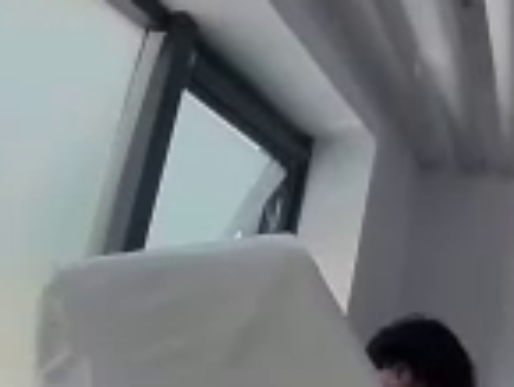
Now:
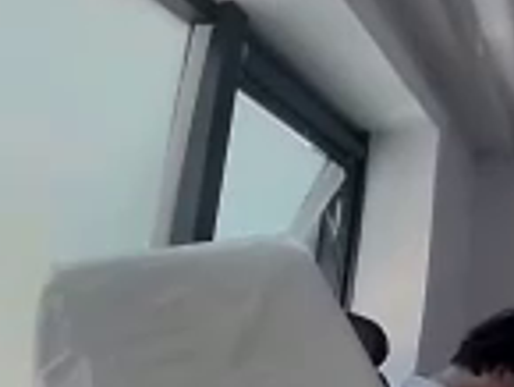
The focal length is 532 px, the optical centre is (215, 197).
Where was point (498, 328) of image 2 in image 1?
[401, 331]
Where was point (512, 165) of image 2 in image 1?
[454, 178]
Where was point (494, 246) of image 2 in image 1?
[430, 253]
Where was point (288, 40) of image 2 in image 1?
[236, 51]
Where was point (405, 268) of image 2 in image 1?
[334, 266]
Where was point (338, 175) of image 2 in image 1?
[279, 175]
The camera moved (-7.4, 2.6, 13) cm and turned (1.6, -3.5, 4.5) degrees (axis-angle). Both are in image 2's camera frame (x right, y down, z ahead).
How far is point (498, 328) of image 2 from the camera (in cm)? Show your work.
In image 1: (401, 331)
Lens distortion: too large to triangulate
Depth by eye ≈ 114.8 cm
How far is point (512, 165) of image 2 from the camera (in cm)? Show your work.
In image 1: (454, 178)
Lens distortion: too large to triangulate
Depth by eye ≈ 245.0 cm
